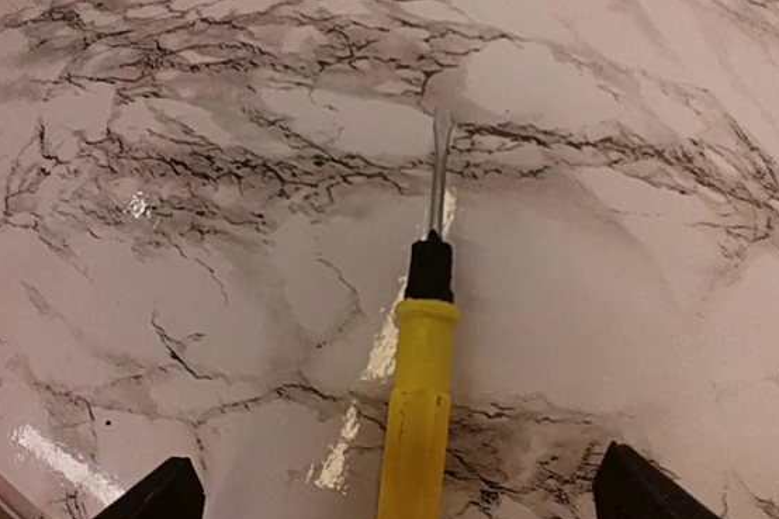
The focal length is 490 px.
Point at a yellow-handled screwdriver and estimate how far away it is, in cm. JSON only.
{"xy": [408, 518], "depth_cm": 11.4}
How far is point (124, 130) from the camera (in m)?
0.17
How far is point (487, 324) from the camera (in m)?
0.15
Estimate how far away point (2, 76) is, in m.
0.18
